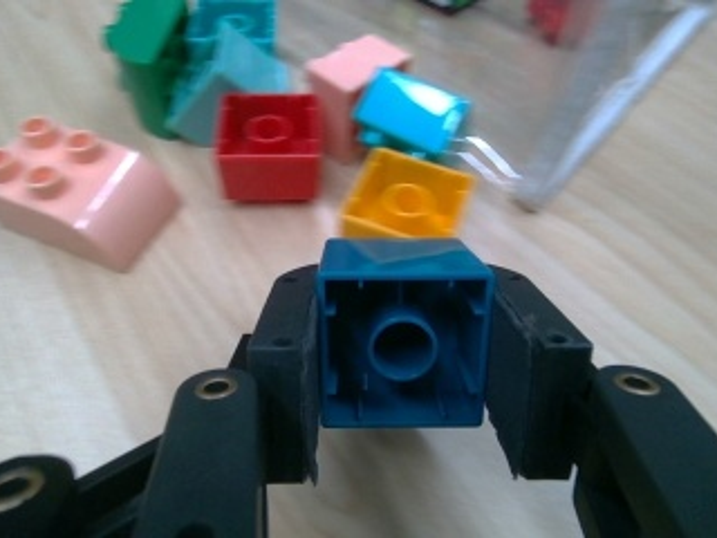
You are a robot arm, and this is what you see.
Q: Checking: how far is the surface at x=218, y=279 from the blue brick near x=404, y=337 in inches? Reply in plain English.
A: About 3in apart.
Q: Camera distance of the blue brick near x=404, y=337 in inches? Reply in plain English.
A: It's about 4in away.
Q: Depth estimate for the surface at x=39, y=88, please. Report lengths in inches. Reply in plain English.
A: Roughly 8in from the viewpoint.
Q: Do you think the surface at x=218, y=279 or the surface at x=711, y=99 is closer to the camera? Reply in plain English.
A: the surface at x=218, y=279
